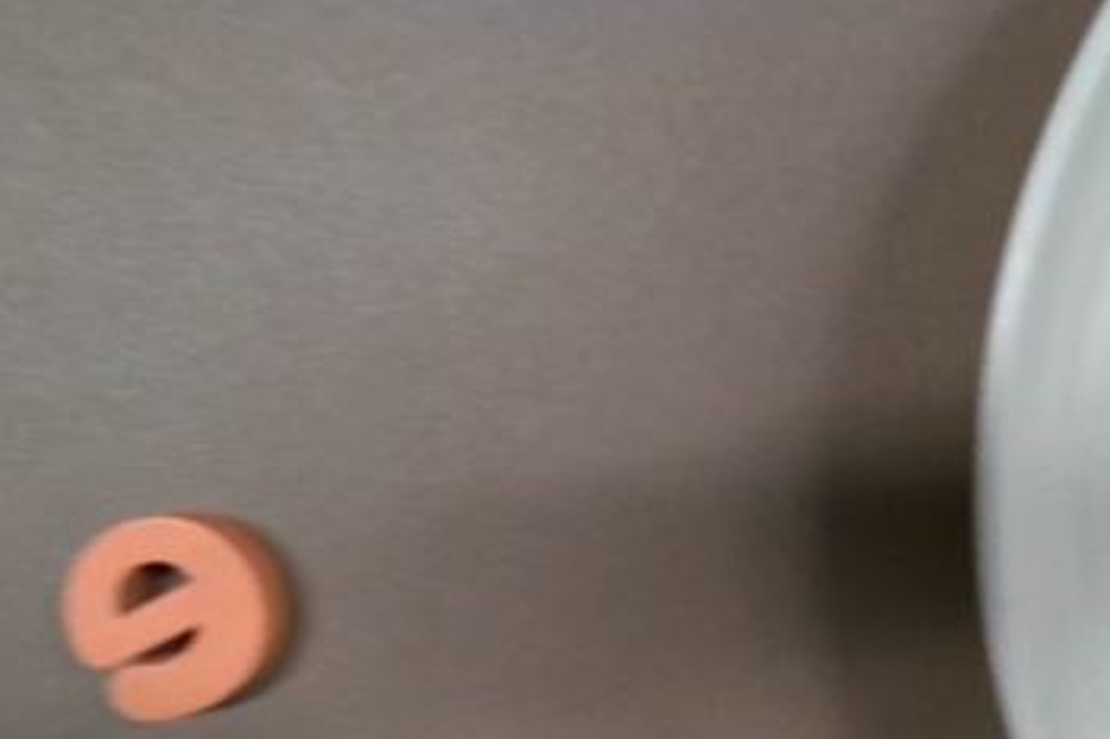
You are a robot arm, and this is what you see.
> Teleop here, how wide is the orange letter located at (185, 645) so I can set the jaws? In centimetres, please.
2.6
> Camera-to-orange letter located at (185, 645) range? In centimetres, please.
15.8
